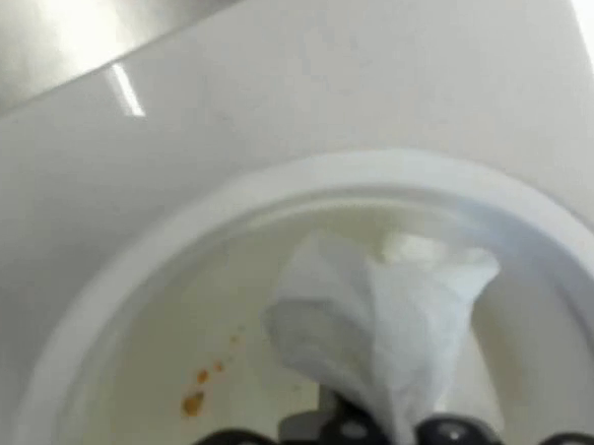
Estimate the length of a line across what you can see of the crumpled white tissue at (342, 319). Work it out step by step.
True size ≈ 3.8 cm
Edges: (275, 293), (458, 364)
Apparent size = √((458 − 275)² + (364 − 293)²) = 196 px
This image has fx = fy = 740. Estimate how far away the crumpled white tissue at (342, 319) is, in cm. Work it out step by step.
Depth = focal length × true size / apparent size = 740 × 3.8 / 196 = 14.3 cm
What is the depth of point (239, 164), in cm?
20.5
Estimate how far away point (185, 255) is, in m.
0.205
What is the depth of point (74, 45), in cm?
35.2
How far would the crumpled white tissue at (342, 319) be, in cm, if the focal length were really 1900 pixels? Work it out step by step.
Depth = focal length × true size / apparent size = 1900 × 3.8 / 196 = 36.8 cm
